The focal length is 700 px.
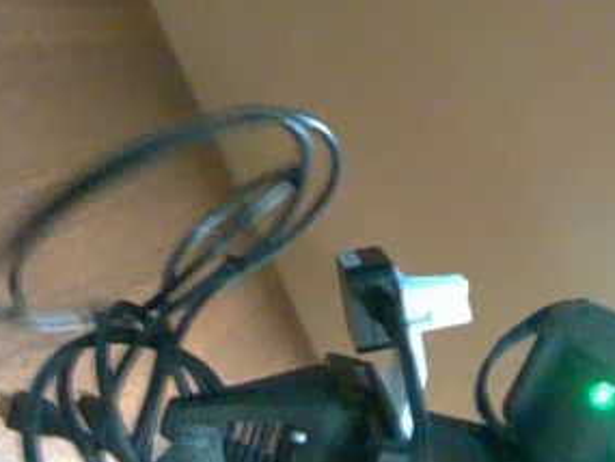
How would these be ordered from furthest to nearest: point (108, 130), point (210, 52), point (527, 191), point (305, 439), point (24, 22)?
point (210, 52), point (527, 191), point (108, 130), point (24, 22), point (305, 439)

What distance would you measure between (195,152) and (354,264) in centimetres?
63.8

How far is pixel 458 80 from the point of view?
88.3cm

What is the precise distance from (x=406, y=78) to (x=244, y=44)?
225mm

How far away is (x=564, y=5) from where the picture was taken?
827mm

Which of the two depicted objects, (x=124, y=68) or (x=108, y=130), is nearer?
(x=108, y=130)

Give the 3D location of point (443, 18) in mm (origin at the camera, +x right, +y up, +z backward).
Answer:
(171, 268, -869)

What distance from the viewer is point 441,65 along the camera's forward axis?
88.5cm

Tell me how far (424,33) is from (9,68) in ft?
1.603

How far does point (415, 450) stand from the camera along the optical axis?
12.23 inches

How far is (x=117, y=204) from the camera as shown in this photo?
2.458ft

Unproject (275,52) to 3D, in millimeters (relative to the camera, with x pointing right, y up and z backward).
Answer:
(-43, 239, -939)

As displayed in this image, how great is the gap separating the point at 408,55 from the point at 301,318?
40.0cm

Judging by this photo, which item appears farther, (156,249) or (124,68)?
(124,68)

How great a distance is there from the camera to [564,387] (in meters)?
0.301

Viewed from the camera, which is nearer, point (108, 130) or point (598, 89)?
point (108, 130)

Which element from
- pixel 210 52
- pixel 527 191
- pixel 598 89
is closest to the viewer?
pixel 598 89

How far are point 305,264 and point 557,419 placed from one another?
70.7 centimetres

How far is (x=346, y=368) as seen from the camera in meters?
0.354

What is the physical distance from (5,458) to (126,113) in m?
0.417

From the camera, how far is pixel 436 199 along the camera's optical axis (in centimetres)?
93.0

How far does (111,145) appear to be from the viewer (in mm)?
771

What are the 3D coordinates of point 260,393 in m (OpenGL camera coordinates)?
(-0.022, -0.076, -0.329)
